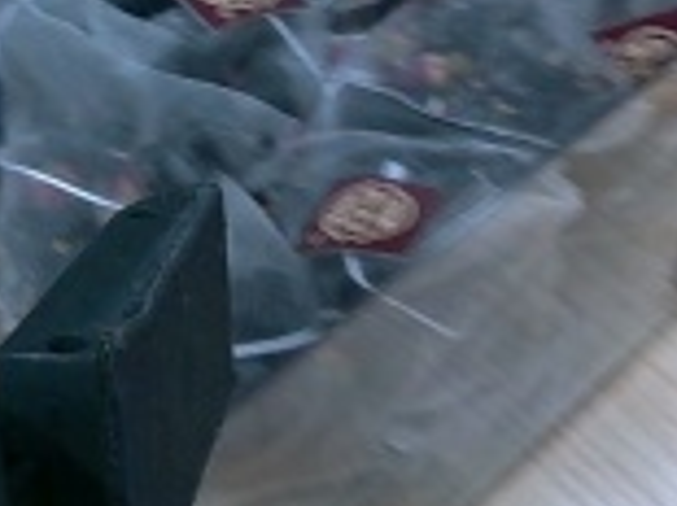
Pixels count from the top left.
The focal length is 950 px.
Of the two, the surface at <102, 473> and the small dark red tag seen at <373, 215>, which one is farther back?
the small dark red tag seen at <373, 215>
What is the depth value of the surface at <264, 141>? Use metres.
about 0.163 metres
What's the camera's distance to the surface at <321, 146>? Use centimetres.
about 16.2 centimetres
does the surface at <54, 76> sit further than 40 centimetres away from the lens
no
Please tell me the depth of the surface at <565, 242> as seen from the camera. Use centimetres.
about 16.6 centimetres
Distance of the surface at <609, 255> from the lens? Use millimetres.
about 182 millimetres
